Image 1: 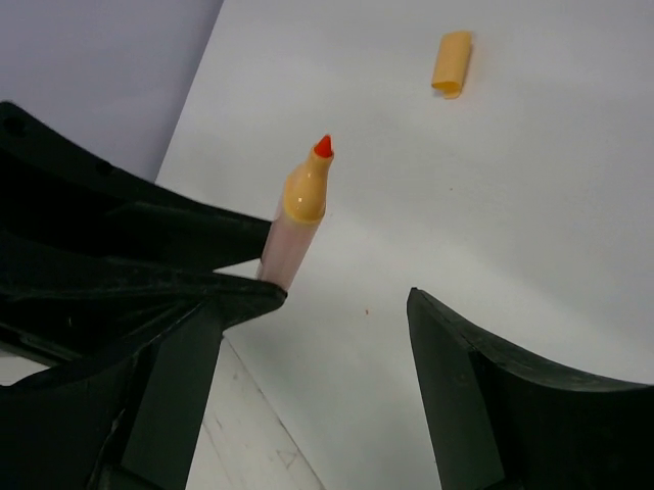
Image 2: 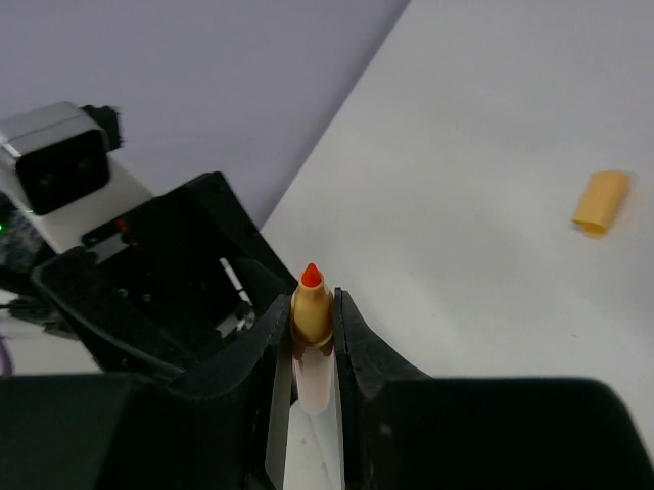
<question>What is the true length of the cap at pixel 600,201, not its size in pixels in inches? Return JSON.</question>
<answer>{"value_in": 1.9}</answer>
